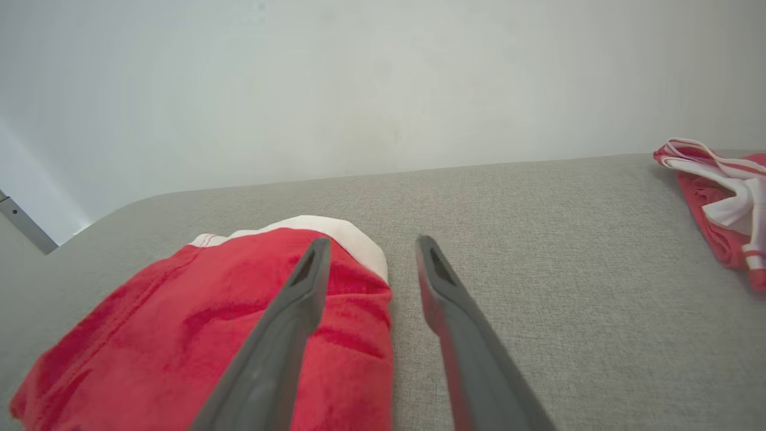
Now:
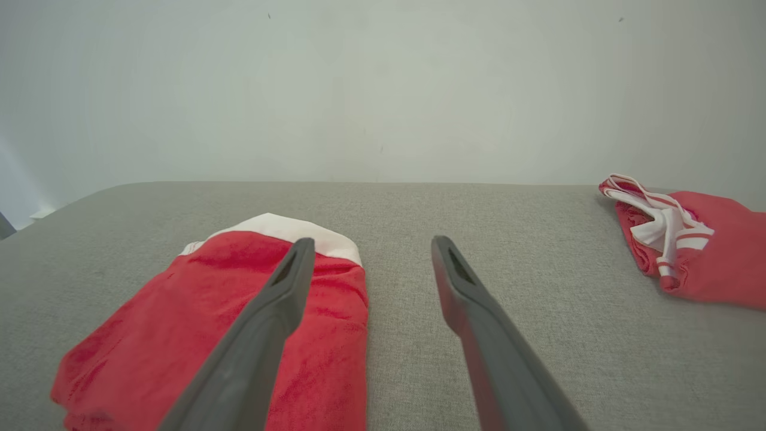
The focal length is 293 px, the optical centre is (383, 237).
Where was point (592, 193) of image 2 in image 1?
[646, 163]
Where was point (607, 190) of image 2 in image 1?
[665, 159]
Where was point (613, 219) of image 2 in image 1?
[676, 195]
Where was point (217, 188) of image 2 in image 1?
[225, 196]
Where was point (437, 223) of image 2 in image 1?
[456, 217]
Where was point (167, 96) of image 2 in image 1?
[176, 106]
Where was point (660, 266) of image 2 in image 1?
[749, 256]
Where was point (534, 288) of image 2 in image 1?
[580, 295]
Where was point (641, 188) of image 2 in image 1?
[712, 153]
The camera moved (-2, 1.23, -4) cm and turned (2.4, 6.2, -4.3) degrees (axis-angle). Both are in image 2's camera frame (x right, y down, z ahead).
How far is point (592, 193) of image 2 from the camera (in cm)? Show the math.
In image 1: (646, 163)
Lens distortion: too large to triangulate
Depth ≈ 38.1 cm
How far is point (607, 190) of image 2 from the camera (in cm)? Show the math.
In image 1: (665, 159)
Lens distortion: too large to triangulate
Depth ≈ 33.8 cm
